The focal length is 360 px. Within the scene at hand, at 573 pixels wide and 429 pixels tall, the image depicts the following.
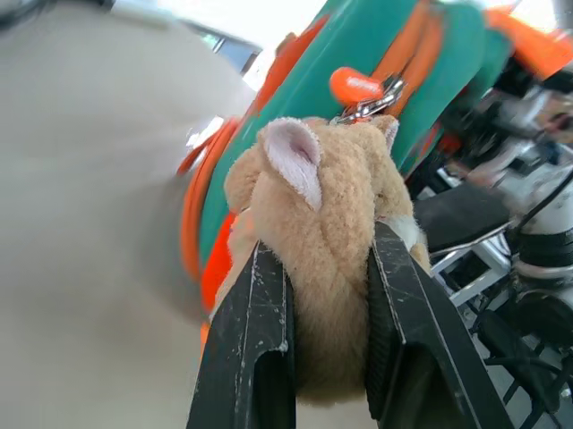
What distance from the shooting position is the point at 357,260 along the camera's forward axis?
7.0 centimetres

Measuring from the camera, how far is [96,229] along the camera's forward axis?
268 mm

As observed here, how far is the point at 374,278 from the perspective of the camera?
0.067 meters

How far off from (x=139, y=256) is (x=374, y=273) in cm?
24.3

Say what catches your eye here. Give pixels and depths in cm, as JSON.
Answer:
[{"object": "plush", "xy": [313, 187], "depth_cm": 7.4}]

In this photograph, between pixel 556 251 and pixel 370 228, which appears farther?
pixel 556 251

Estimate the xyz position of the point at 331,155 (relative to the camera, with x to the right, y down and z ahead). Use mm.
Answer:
(10, -14, 82)

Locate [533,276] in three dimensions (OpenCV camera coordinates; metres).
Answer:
(0.259, 0.064, 0.365)

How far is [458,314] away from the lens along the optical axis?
2.43 inches

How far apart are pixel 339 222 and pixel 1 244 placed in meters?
0.237

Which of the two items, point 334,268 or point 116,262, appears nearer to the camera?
point 334,268

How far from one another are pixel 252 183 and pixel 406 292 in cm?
5.2

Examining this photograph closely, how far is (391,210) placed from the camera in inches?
3.82

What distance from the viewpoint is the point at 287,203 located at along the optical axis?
7.5 cm

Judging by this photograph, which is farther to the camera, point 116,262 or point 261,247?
point 116,262

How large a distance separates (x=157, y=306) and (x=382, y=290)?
219mm

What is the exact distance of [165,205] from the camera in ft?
1.110

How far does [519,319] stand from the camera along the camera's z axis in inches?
15.29
